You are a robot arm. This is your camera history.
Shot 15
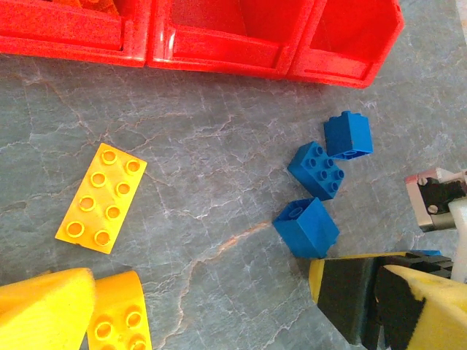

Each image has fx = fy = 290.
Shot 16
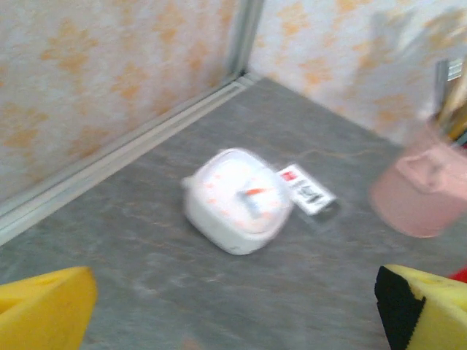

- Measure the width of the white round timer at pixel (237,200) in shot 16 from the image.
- approx. 94 mm
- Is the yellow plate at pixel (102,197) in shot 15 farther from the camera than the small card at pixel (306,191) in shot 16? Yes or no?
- no
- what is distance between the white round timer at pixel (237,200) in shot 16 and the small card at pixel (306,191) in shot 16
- approx. 103 mm
